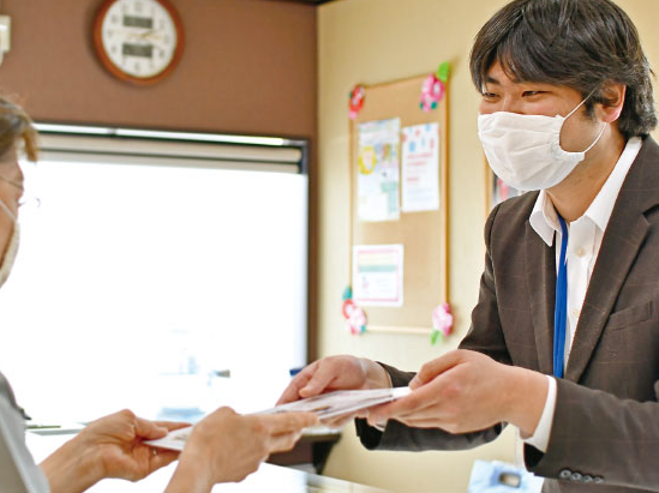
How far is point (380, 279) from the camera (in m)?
4.453
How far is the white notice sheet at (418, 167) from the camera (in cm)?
423.8
